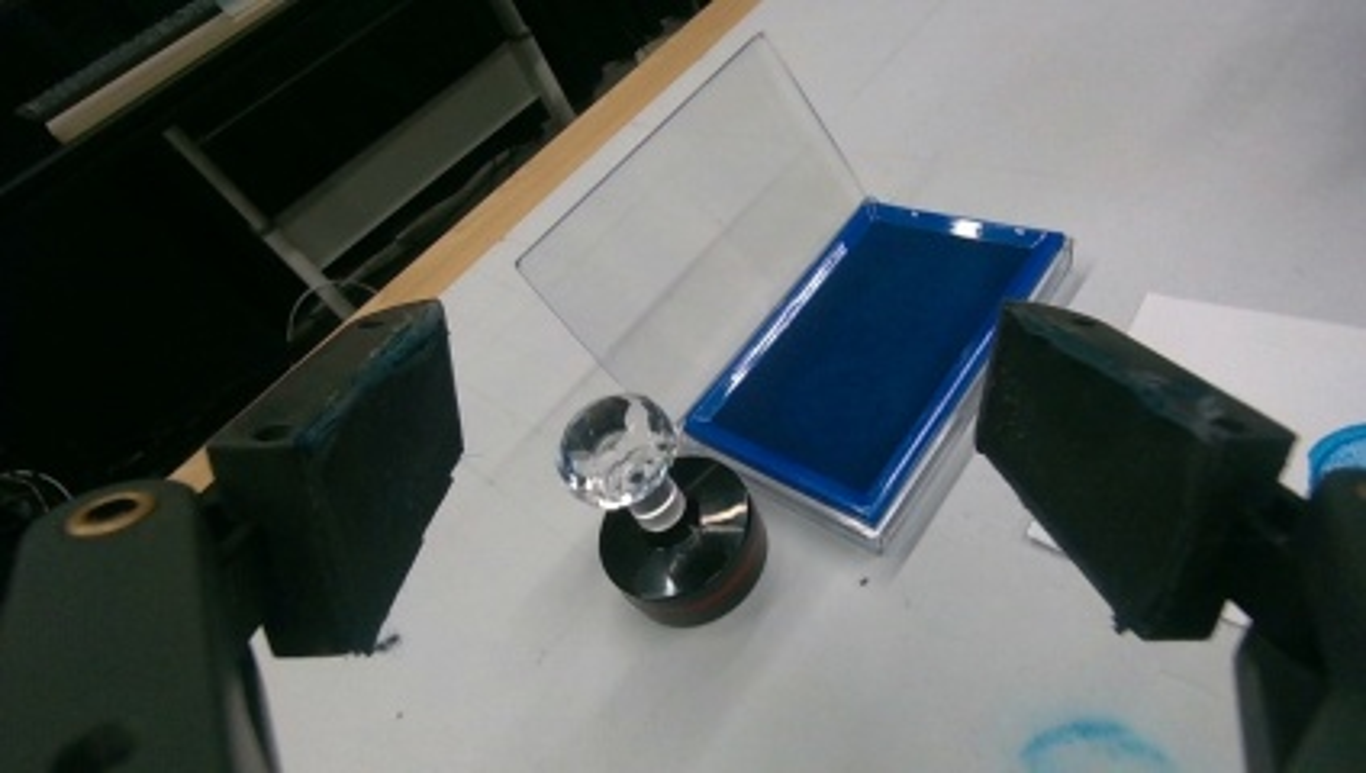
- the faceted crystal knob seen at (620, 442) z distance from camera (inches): 7.5
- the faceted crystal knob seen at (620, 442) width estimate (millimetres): 31
